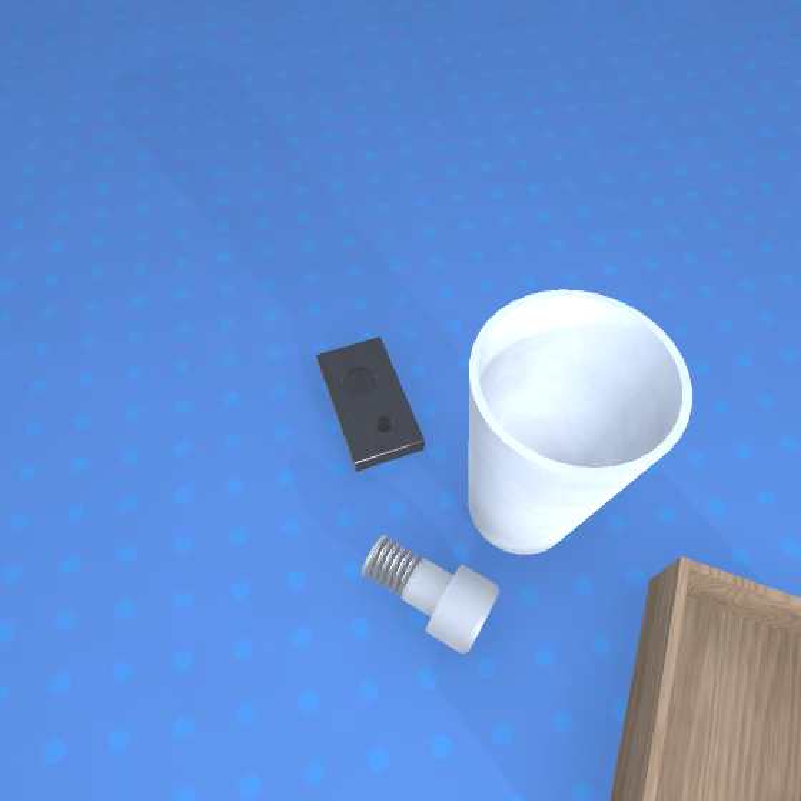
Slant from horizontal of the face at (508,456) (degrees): 85
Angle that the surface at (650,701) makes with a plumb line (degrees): 0
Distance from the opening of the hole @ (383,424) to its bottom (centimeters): 1
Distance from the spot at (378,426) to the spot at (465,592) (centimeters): 10
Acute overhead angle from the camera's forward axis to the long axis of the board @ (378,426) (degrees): 20
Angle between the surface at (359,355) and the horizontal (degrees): 0
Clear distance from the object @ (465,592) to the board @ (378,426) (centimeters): 4
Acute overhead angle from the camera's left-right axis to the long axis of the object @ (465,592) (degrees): 31
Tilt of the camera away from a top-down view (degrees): 30
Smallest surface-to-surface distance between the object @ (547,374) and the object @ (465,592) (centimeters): 2
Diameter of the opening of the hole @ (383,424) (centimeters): 1
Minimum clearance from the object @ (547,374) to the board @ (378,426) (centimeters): 3
